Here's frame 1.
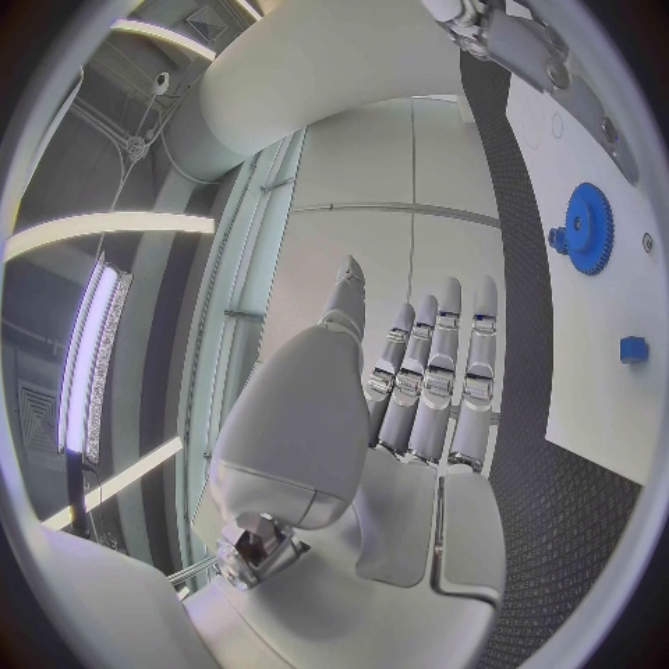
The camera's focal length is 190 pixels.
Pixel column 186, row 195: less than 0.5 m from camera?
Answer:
No
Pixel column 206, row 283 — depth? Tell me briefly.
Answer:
Estimated at 1.68 m.
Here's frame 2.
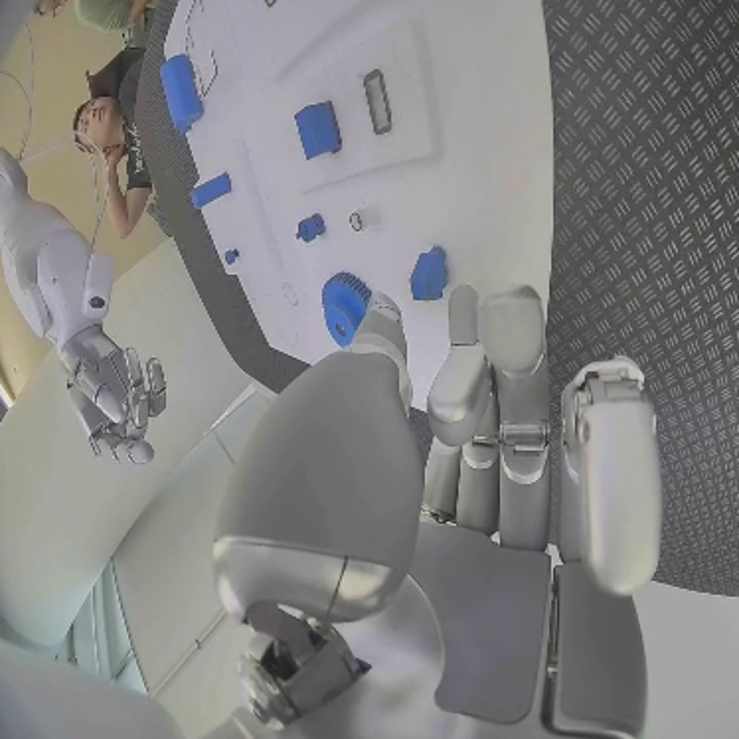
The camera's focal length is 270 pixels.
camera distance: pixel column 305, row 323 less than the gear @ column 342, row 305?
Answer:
No
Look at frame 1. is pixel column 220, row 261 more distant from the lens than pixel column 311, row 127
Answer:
Yes
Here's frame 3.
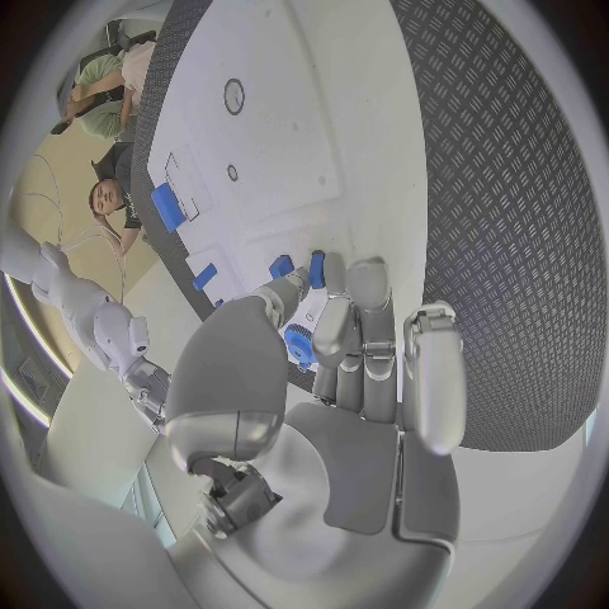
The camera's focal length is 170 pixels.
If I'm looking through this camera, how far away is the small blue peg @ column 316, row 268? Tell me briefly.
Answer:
It's roughly 0.12 m from the lens.
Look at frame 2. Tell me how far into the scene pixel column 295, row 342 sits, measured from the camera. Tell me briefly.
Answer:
Its depth is about 0.33 m.
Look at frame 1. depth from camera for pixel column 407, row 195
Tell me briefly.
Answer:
Roughly 0.98 m from the viewpoint.
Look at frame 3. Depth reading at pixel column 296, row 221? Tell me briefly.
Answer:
0.12 m.
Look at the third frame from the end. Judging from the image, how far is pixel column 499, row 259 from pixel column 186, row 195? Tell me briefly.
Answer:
About 2.45 m.
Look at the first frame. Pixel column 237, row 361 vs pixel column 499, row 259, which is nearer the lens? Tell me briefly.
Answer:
The closer one is pixel column 499, row 259.
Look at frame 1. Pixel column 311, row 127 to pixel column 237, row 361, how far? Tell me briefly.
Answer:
Looks like 2.12 m.
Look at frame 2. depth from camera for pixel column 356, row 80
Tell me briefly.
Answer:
Roughly 0.10 m from the viewpoint.
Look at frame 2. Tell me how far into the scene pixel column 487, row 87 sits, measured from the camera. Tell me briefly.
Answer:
That's 0.08 m.
